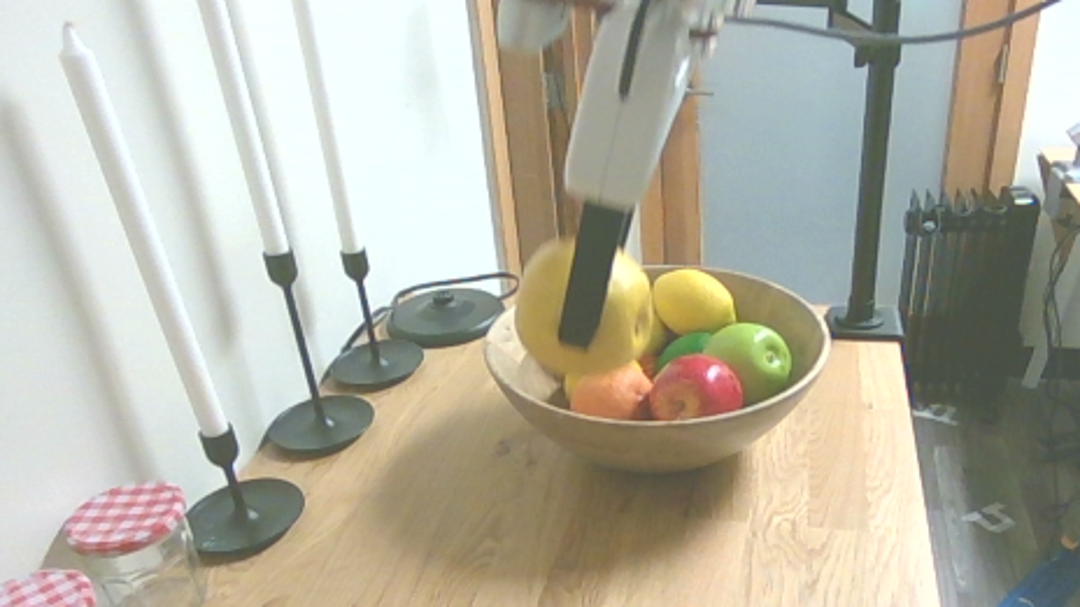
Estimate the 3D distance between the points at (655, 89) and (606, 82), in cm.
2.1
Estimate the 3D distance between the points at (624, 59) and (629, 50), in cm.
0.4
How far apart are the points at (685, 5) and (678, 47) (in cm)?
4.9
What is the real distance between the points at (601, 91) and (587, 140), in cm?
2.1
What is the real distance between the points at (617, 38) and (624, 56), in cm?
1.2
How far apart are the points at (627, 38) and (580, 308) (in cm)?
16.2
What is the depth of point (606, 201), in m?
0.456
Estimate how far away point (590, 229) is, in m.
0.468
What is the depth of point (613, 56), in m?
0.379
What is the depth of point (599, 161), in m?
0.396
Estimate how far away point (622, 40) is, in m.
0.377
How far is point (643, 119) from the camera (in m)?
0.386
